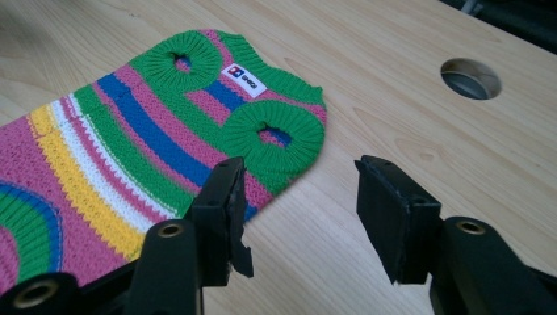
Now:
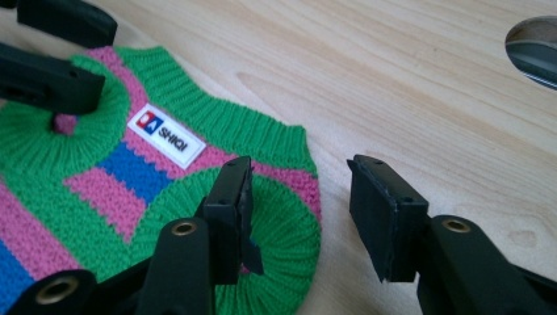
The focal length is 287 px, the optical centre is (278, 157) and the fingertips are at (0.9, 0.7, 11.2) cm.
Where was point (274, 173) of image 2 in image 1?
[303, 106]
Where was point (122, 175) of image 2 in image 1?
[217, 95]
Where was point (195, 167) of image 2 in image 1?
[259, 98]
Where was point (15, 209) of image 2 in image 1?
[156, 102]
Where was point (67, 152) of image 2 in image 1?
[185, 80]
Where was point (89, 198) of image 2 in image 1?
[198, 104]
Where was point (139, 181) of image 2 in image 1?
[227, 100]
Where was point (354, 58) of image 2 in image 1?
[354, 61]
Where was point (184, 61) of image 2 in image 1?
[253, 46]
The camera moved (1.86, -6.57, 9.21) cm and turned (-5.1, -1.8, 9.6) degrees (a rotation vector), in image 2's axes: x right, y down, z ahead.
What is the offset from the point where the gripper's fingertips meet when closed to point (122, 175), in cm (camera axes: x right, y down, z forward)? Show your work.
Match in image 1: (217, 95)
Lens distortion: small
With the camera's turn undone = (217, 95) rotated by (5.1, 1.8, -9.6) degrees = (213, 79)
Parallax in y = 79 - 175 = -96 px
Pixels from centre = 79 - 157 = -78 px
Depth = (focal length * move down - pixels from centre * move ahead) / parallax = (287 * (-6.57) - (-78) * 9.21) / (-96) = (-1885.59 - (-718.38)) / (-96) = -1167.21 / (-96) = 12.2 cm
Right of the camera = (x - centre x) * depth / focal length = (122 - 278) * 12.2 / 287 = -6.6 cm
Down from the camera = (y - centre y) * depth / focal length = (175 - 157) * 12.2 / 287 = 0.8 cm
Offset = (right, down, depth) - fingertips = (-6.6, 0.8, 12.2) - (0.9, 0.7, 11.2) = (-7.5, 0.1, 1.0) cm
Is that point where the fingertips would close? no
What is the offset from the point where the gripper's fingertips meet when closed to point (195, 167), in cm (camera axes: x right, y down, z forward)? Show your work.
Match in image 1: (259, 98)
Lens distortion: small
With the camera's turn undone = (259, 98) rotated by (5.1, 1.8, -9.6) degrees = (256, 74)
Parallax in y = 74 - 167 = -93 px
Pixels from centre = 74 - 157 = -83 px
Depth = (focal length * move down - pixels from centre * move ahead) / parallax = (287 * (-6.57) - (-83) * 9.21) / (-93) = (-1885.59 - (-764.43)) / (-93) = -1121.16 / (-93) = 12.1 cm
Right of the camera = (x - centre x) * depth / focal length = (195 - 278) * 12.1 / 287 = -3.5 cm
Down from the camera = (y - centre y) * depth / focal length = (167 - 157) * 12.1 / 287 = 0.4 cm
Offset = (right, down, depth) - fingertips = (-3.5, 0.4, 12.1) - (0.9, 0.7, 11.2) = (-4.4, -0.3, 0.9) cm
Is that point where the fingertips would close? maybe
